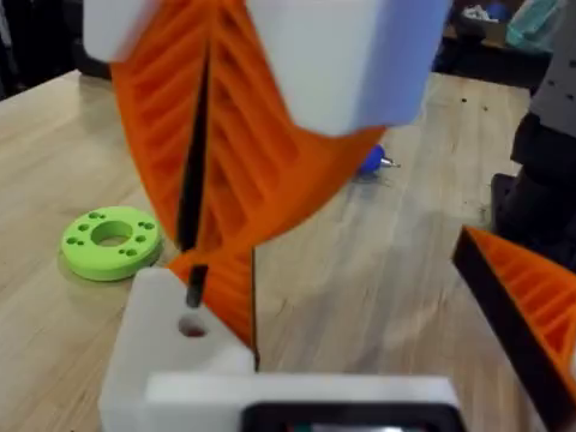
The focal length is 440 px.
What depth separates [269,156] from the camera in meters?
0.11

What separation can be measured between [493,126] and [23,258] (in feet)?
2.24

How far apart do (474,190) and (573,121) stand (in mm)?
181

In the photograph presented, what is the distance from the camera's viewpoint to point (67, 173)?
500 millimetres

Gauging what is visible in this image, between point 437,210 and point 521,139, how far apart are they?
0.12 m

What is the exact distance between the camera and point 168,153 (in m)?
0.14

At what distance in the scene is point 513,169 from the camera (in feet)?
2.01

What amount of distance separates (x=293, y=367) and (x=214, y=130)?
24.9 centimetres

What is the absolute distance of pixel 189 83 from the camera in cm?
12.8

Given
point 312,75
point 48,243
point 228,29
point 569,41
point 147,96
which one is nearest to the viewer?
point 312,75

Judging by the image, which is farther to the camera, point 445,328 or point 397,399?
point 445,328

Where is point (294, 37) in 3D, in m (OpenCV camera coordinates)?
(0.001, -0.037, 0.092)

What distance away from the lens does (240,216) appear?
127 mm

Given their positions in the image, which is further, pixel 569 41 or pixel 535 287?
pixel 569 41

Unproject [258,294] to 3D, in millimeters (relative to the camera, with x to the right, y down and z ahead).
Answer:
(-26, 69, 382)

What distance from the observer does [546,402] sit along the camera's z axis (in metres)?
0.14

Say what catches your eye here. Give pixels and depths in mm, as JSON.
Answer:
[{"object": "holder", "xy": [161, 353], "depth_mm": 99}]

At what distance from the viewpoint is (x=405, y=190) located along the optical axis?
1.782 ft
